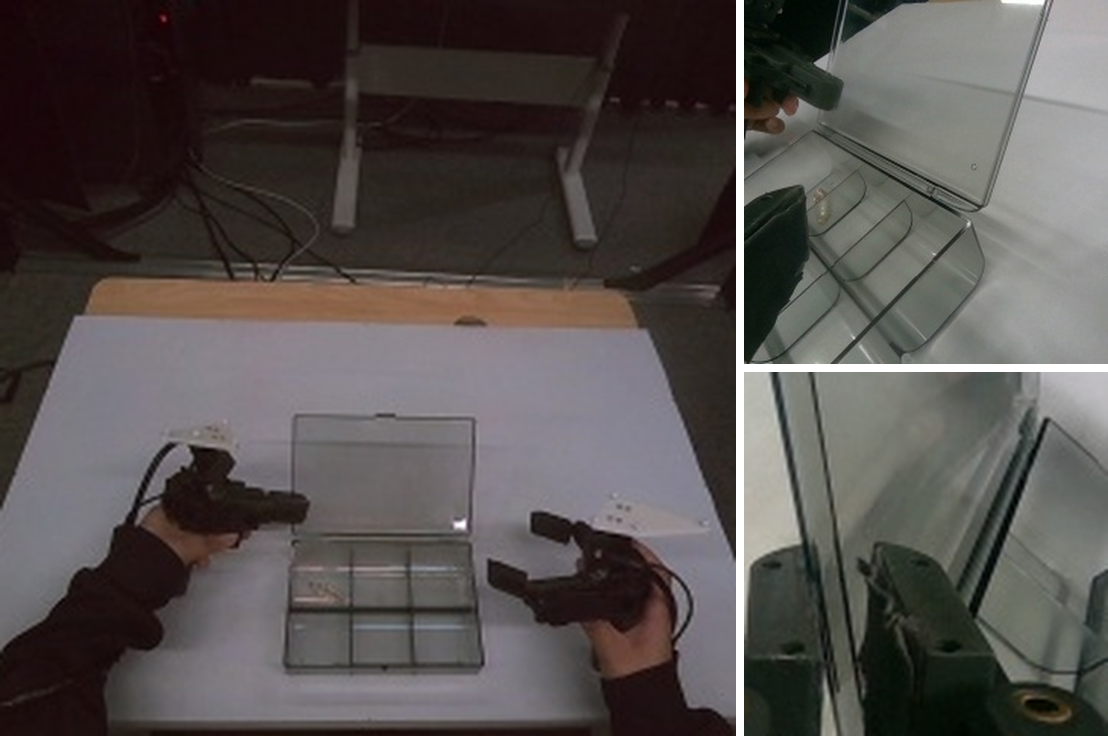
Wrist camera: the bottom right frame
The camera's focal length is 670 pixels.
1. Estimate how far the surface at x=1044, y=632 lies from the surface at x=779, y=604 in the physical scene. Answer in mm. Roughly is fine. Leave out the unit.
182
2. What's the distance to the surface at x=1044, y=632 from the camera position (mm)? Roughly is fine. Leave out the unit.
258
3. Which object has the greater depth, the surface at x=1103, y=404 or the surface at x=791, y=706?
surface at x=1103, y=404
4. For the surface at x=763, y=484 and the surface at x=985, y=558, whose distance to the camera is larger?
surface at x=763, y=484
5. Tell me the distance from the viewpoint to the surface at x=779, y=604. Answer in mm. Roughly is fine. Leave out the unit.
89
